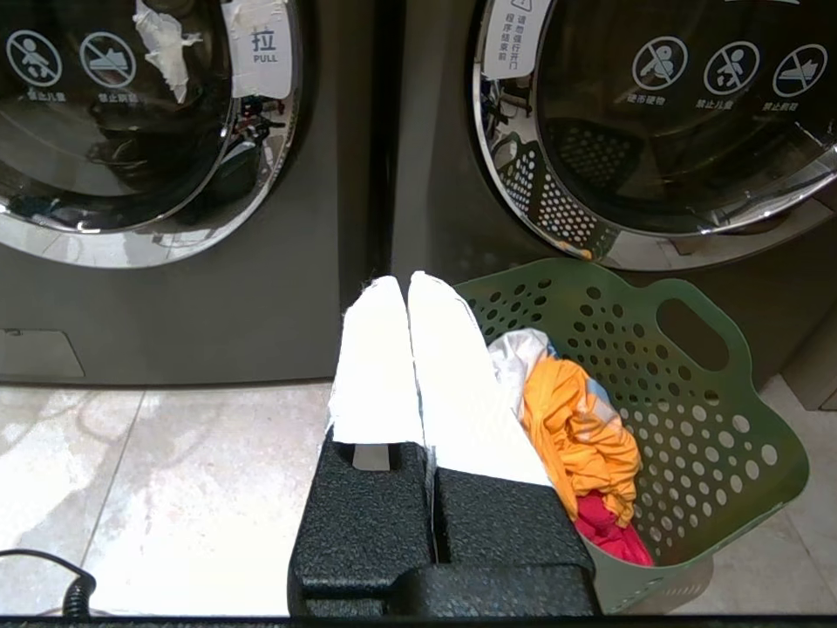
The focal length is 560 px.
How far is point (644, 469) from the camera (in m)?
0.74
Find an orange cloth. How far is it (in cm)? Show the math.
Pixel: (587, 447)
Opposite edges: (540, 359), (626, 525)
Span in the image = sqrt((626 - 540)^2 + (525 - 359)^2) = 187 px
Real span ≈ 26.1 cm
Distance = focal length * real span / span in the image = 560 * 26.1 / 187 = 78.2 cm
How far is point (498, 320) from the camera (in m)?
0.76
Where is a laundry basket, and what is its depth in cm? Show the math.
Pixel: (726, 467)
Opposite edges: (581, 261), (713, 551)
Span in the image = sqrt((713 - 581)^2 + (551 - 261)^2) = 319 px
Real span ≈ 37.3 cm
Distance = focal length * real span / span in the image = 560 * 37.3 / 319 = 65.5 cm
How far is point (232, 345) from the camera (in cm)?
86.9
